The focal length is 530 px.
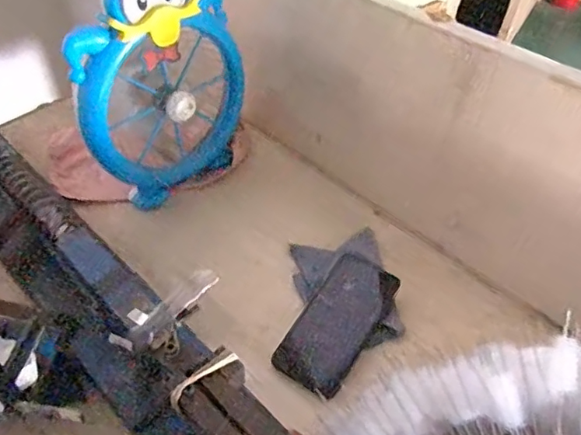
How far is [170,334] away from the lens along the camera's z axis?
41.0 cm

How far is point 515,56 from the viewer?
0.494m

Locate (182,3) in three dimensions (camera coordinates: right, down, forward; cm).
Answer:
(-12.3, -24.3, 59.3)

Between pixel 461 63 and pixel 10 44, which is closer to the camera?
pixel 461 63

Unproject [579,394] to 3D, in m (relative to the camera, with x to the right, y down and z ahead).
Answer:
(0.215, 0.132, 0.401)

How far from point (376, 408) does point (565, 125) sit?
0.312 metres

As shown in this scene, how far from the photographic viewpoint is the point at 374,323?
0.593 meters

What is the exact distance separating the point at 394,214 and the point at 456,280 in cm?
11.3

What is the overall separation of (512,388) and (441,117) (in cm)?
30.5

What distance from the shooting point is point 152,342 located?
40.7 cm

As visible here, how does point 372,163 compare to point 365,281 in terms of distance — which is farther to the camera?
point 372,163

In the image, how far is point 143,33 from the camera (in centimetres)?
57.8

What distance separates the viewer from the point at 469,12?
2.294m

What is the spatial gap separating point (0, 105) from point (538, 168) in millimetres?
1310

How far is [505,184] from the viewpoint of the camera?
1.905ft

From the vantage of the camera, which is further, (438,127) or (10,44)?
(10,44)

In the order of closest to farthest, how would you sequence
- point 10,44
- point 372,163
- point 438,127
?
point 438,127
point 372,163
point 10,44

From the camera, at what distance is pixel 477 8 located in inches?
89.64

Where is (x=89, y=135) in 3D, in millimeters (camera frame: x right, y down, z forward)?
(-245, -100, 630)

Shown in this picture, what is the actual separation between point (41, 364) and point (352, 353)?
0.319 metres

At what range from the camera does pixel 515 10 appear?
225.3 centimetres

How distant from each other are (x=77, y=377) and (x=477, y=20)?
7.483 feet

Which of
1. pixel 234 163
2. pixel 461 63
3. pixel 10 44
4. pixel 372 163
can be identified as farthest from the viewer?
pixel 10 44
